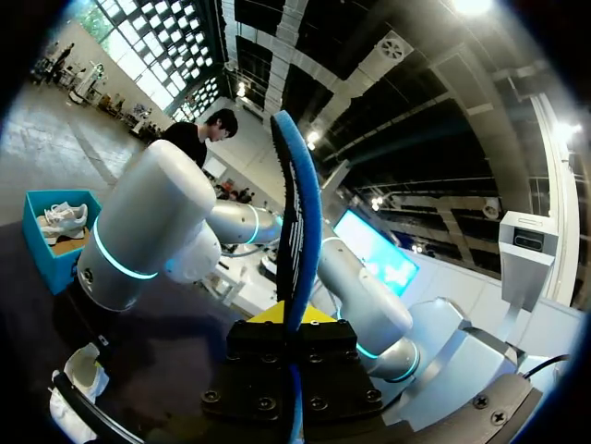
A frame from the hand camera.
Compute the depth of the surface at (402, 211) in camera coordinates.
roughly 24.2 feet
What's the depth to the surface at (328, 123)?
roughly 19.8 feet
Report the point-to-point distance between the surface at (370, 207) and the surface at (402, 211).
roughly 5.1 feet
